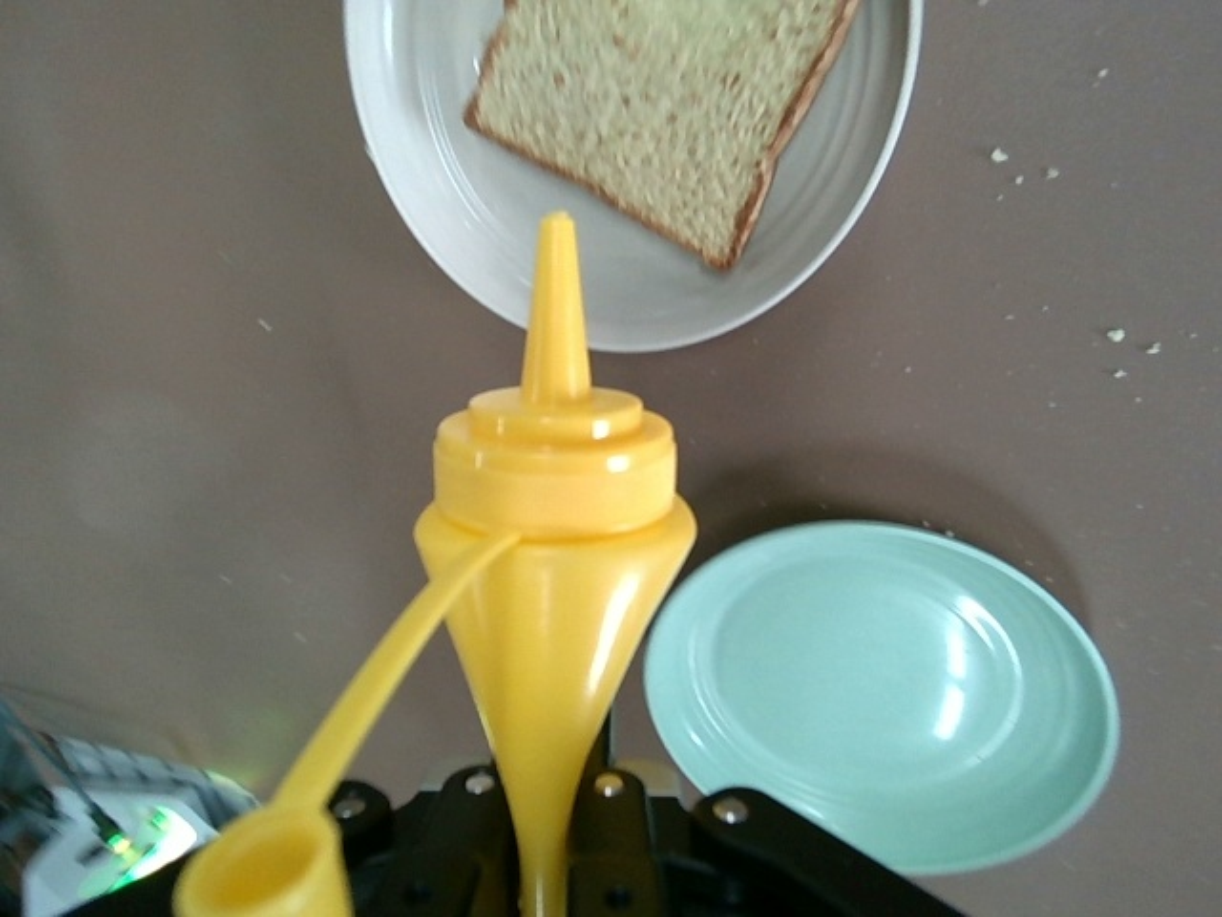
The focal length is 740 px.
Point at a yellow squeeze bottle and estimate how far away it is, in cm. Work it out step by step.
Location: (562, 463)
Edge pixels: (466, 591), (693, 525)
Span in pixels = √((693 - 466)² + (591 - 525)²) = 236 px
Real span ≈ 3.7 cm
Depth = focal length · real span / span in pixels = 740 · 3.7 / 236 = 11.6 cm
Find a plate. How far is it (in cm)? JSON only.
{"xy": [472, 201], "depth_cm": 29.5}
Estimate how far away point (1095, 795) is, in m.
0.306
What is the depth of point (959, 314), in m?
0.268
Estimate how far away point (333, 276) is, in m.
0.344
